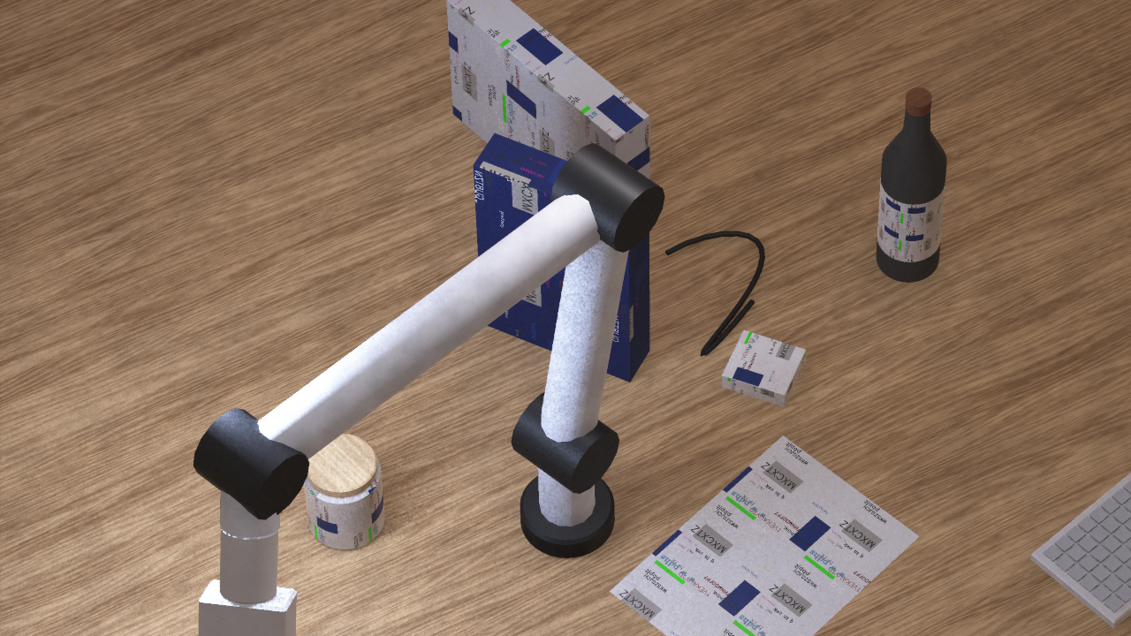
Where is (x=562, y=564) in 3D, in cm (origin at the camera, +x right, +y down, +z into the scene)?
(-0.4, 28.3, 523.3)

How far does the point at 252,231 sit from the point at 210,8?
1.195ft

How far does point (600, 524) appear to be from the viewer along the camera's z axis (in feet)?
17.137

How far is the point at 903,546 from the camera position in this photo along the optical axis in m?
5.240

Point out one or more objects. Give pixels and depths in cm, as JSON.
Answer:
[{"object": "box", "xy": [763, 368], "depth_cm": 536.5}, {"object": "jar", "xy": [345, 494], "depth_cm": 516.2}]

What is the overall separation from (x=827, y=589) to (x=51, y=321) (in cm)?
99.4

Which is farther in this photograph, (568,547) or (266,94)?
(266,94)

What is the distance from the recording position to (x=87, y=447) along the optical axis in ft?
17.531

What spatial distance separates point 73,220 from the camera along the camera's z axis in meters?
5.547

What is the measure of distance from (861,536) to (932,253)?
0.392 metres

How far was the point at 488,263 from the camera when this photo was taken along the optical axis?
4.833 metres

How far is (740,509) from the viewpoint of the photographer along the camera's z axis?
527.5 cm

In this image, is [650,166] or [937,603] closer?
[937,603]

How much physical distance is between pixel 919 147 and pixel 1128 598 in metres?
0.576

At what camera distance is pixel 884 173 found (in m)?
5.339

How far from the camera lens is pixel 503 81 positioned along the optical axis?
17.956 feet

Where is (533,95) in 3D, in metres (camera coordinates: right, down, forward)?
(-0.038, -0.264, 5.431)

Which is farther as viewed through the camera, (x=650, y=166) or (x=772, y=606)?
(x=650, y=166)
